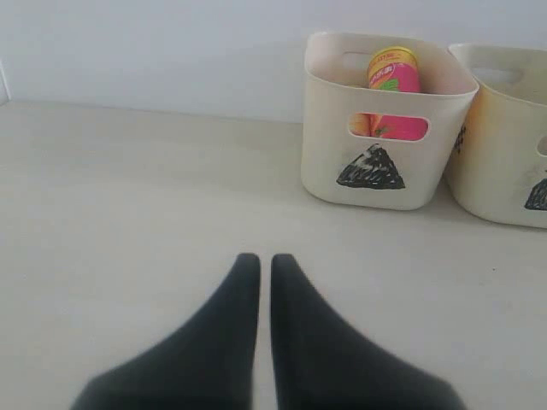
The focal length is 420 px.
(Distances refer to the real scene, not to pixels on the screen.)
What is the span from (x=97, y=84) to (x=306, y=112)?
0.40 meters

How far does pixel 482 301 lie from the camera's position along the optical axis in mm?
374

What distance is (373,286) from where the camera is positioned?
0.38m

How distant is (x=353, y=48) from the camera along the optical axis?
61.0cm

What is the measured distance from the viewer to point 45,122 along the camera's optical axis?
0.63m

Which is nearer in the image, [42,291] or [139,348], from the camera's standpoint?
[139,348]

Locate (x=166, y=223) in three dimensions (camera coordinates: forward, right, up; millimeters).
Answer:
(440, -110, -40)

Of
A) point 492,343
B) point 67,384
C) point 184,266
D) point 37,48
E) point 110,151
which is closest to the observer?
point 67,384

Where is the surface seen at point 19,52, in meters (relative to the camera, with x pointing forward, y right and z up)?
(0.670, -0.398, 0.210)

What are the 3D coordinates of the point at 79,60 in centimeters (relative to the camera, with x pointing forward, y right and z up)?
(66.6, -30.1, 19.6)

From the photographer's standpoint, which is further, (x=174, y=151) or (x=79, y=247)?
(x=174, y=151)

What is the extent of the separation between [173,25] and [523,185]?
1.648 feet

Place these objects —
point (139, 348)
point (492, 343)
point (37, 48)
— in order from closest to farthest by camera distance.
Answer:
point (139, 348) < point (492, 343) < point (37, 48)

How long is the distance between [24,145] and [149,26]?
0.797 feet

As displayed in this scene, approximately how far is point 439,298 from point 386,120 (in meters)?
0.20

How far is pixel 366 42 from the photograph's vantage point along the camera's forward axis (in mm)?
602

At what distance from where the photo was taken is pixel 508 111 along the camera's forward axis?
405 mm

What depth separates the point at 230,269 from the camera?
15.29 inches

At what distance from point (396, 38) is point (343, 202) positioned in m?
0.27

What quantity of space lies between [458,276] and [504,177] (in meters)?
0.12

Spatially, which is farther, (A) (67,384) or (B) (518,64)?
(B) (518,64)

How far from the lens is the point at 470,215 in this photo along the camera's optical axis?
0.49m

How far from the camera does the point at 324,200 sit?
0.49m
